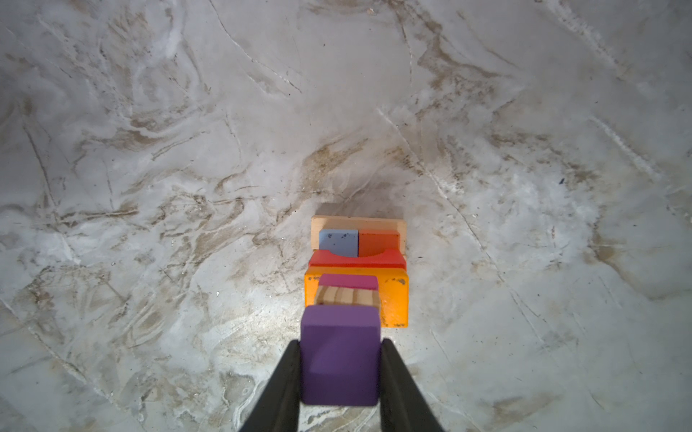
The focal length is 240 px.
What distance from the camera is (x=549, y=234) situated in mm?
193

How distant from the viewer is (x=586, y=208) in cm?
18.9

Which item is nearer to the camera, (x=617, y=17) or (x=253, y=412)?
(x=253, y=412)

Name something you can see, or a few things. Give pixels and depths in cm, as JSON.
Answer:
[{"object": "tan cube", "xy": [346, 297], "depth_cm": 10.7}, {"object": "purple cube", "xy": [339, 359], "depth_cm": 8.6}]

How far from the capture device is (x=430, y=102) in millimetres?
190

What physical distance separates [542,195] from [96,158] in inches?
14.90

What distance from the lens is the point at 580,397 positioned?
0.673 feet

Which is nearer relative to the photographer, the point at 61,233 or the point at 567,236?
the point at 567,236

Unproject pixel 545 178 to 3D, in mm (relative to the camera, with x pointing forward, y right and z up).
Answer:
(189, 160, 26)

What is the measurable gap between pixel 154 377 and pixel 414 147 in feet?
1.028

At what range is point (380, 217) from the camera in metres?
0.202

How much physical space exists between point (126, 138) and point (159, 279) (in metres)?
0.121

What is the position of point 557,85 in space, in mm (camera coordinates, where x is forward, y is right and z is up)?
(182, 163, 91)

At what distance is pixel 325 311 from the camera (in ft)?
0.306

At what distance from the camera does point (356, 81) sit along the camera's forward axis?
7.58 inches

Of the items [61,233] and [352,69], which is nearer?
[352,69]

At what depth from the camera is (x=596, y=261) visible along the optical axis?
193 millimetres

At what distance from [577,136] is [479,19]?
4.35 inches
